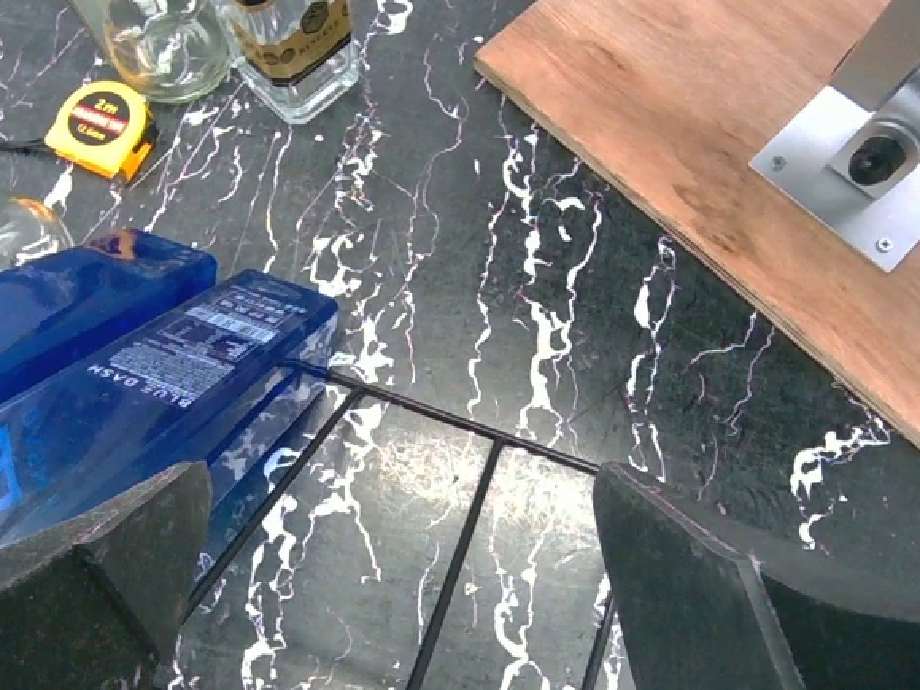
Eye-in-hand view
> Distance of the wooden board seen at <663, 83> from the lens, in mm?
424 mm
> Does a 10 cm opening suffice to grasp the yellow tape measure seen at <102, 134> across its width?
yes
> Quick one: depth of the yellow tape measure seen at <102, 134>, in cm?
42.4 cm
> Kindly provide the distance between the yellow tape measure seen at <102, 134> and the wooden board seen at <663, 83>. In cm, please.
34.9 cm
